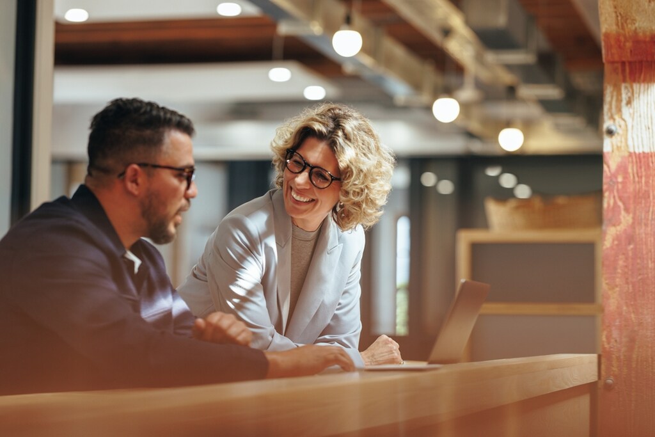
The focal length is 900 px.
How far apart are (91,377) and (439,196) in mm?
7741

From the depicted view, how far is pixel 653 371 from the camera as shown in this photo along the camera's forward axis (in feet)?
6.26

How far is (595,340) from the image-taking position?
4.52 meters

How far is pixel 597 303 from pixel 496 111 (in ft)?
14.4

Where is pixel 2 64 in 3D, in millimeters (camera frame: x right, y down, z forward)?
(-1076, -509, 2980)

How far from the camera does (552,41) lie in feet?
23.9

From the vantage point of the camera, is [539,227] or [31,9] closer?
[31,9]

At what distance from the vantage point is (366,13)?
657cm

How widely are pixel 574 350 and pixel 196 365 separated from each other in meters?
3.54

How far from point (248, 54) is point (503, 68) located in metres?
2.55

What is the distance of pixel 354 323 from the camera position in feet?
7.31

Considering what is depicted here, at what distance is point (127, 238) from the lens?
1561 millimetres

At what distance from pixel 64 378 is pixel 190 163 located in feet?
1.40

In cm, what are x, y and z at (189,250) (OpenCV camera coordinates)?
(-137, 32, 887)

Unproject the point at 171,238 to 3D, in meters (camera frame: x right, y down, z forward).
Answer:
(-0.27, 0.03, 1.57)

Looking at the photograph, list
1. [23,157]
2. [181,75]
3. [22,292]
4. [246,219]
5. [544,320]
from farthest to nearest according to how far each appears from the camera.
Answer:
[181,75] > [544,320] > [23,157] > [246,219] > [22,292]

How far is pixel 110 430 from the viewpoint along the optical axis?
85cm

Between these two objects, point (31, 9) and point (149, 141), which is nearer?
point (149, 141)

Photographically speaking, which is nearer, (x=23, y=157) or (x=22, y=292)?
(x=22, y=292)

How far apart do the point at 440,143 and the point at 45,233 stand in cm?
749

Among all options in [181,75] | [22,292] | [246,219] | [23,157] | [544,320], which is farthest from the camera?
[181,75]

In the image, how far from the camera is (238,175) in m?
8.99

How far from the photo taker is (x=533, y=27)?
593cm
